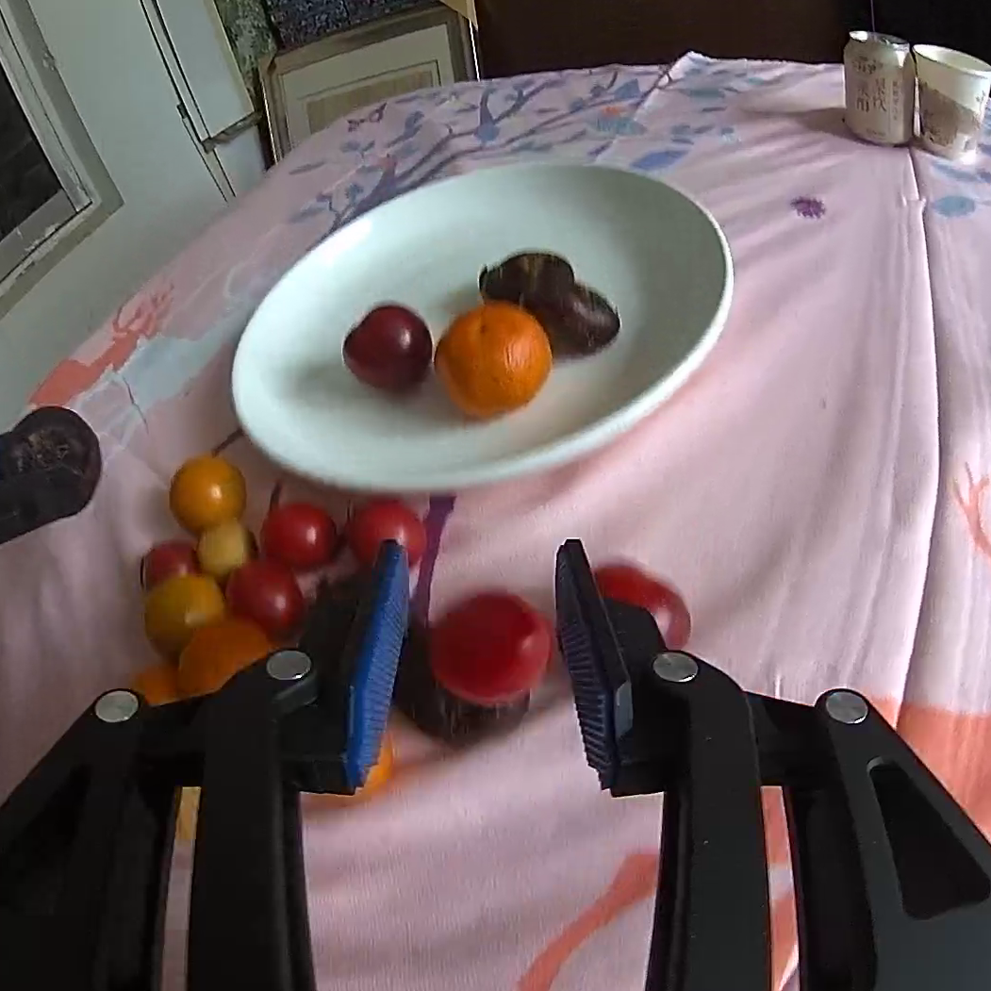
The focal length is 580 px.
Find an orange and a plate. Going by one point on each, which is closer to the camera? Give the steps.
Orange: at (495, 349), depth ≈ 22.1 cm
Plate: at (631, 234), depth ≈ 30.6 cm
Compare the depths: 22.1 < 30.6
Closer: orange
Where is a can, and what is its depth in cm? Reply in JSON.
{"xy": [878, 63], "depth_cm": 31.3}
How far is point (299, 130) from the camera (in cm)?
139.1
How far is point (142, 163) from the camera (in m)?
1.181
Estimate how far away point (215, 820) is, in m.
0.048
